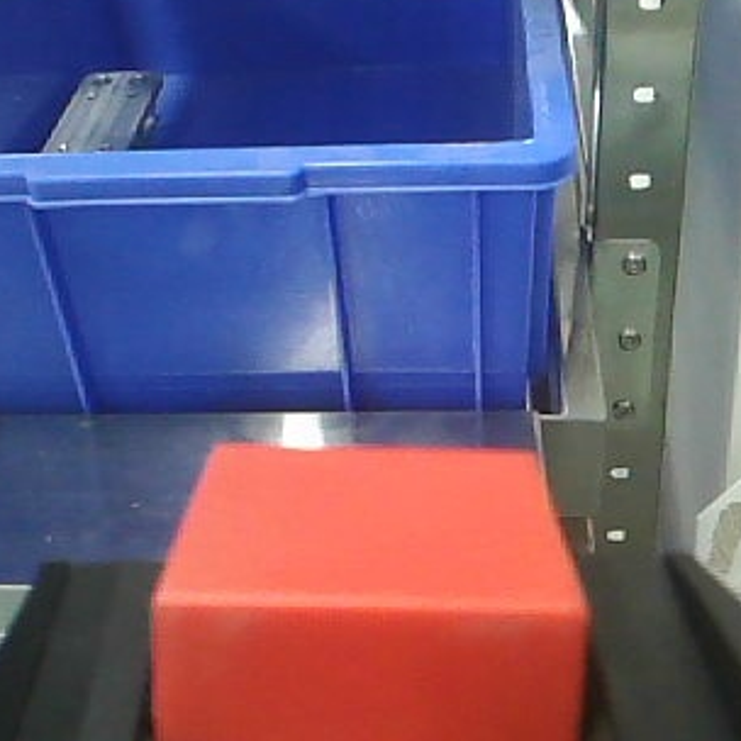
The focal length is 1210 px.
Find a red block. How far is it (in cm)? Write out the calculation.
Pixel: (369, 720)
Edge pixels: (154, 691), (583, 691)
Apparent size = 583 - 154 = 429 px
True size ≈ 3.1 cm
Distance = focal length × true size / apparent size = 1210 × 3.1 / 429 = 8.7 cm
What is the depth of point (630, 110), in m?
0.64
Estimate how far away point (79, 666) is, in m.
0.09
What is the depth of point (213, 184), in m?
0.51
